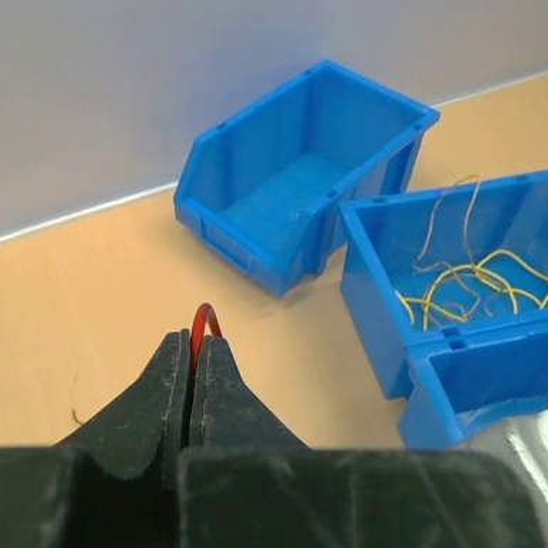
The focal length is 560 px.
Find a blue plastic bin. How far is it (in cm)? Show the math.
Pixel: (265, 182)
Edge pixels: (214, 250), (379, 85)
Size in the image = √((379 - 214)² + (250 - 85)²) = 233 px
Physical size ≈ 24.9 cm
Distance = focal length · physical size / size in the image = 560 · 24.9 / 233 = 59.8 cm
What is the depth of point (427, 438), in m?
0.410
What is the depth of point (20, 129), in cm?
54.3
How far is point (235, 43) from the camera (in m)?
0.573
